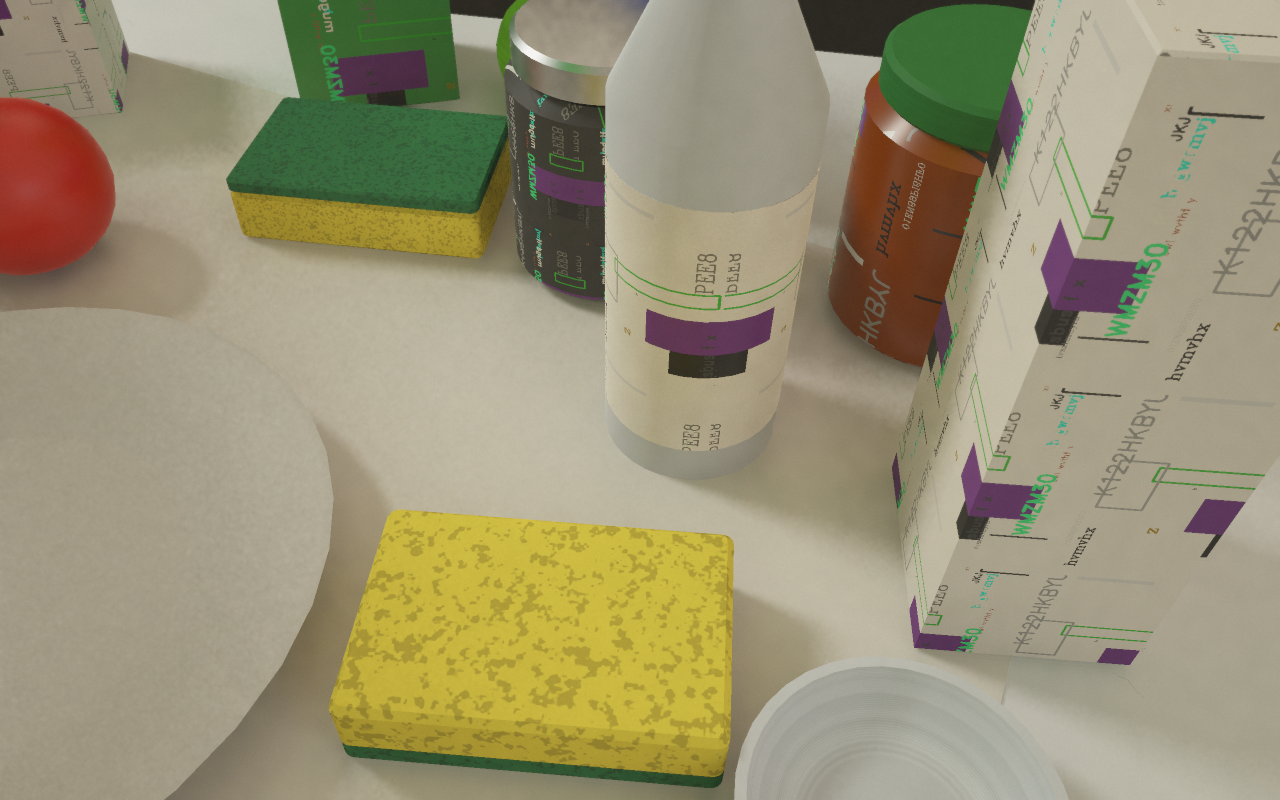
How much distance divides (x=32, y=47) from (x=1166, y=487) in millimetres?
499

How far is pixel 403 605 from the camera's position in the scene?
28.5 centimetres

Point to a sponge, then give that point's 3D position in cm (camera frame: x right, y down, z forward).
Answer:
(374, 177), at (-10.9, -9.1, 42.2)

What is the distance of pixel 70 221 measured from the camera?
15.49 inches

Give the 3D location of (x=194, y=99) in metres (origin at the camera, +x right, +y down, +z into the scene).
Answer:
(-0.223, -0.151, 0.517)

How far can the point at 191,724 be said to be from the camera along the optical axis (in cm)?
26.8

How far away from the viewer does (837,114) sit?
1.718 feet

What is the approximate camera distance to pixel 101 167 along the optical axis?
40.5 cm

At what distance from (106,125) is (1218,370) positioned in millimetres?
488

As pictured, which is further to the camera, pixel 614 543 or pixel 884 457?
pixel 884 457

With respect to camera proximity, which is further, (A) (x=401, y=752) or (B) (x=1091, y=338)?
(A) (x=401, y=752)

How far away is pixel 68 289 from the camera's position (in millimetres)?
413

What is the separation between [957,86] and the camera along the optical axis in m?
0.325

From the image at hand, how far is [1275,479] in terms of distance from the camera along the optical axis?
36.0cm

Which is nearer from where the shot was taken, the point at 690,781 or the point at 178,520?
the point at 690,781

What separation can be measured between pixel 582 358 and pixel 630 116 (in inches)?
5.50

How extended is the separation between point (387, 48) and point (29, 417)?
0.240 metres

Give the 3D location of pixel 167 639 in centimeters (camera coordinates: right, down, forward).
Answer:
(-13.7, 6.9, 29.9)
